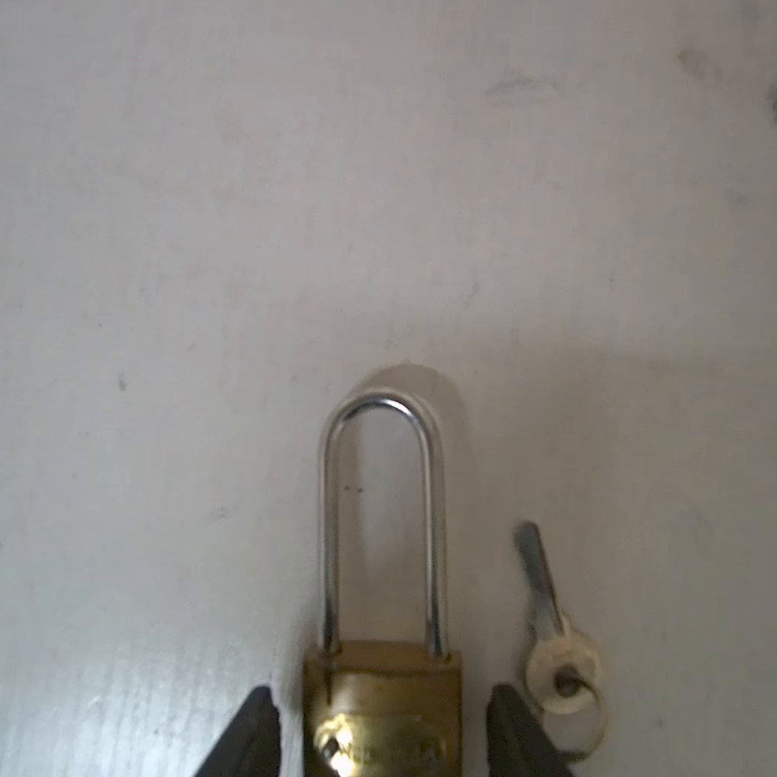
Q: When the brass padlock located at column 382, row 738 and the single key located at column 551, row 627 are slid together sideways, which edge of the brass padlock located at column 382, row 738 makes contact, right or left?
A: right
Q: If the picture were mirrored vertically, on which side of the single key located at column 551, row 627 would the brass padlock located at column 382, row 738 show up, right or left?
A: left
